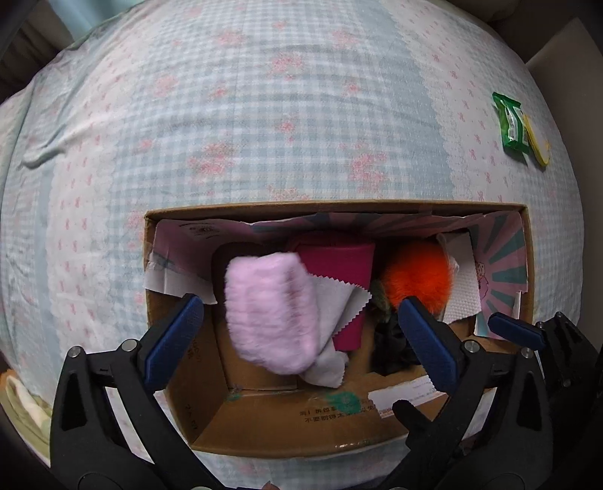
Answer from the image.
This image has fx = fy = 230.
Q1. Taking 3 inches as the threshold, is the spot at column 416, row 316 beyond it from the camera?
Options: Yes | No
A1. Yes

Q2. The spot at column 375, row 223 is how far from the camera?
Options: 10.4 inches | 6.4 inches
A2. 6.4 inches

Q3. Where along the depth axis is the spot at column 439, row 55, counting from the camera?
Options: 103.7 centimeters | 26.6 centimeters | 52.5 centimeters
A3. 26.6 centimeters

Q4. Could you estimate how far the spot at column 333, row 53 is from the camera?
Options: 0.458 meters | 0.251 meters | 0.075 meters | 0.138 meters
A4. 0.251 meters

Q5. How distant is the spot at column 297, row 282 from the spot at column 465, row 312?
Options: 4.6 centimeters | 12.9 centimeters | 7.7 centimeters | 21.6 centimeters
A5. 21.6 centimeters

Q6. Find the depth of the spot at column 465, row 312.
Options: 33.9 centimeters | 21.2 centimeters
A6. 21.2 centimeters

